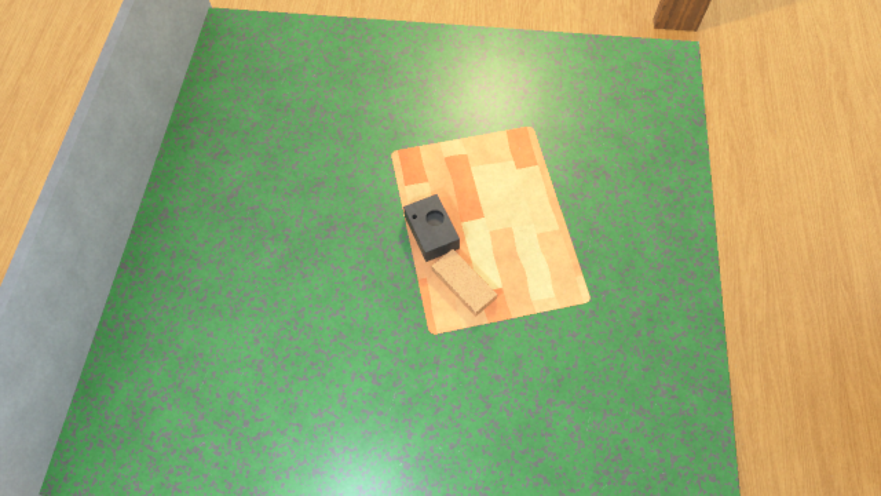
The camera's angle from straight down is 26 deg.
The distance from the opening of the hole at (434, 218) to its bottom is 1.2 cm.
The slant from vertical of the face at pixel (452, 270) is 90 deg.
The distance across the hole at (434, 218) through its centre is 3.4 cm.
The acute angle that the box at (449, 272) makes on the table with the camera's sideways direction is 49 deg.
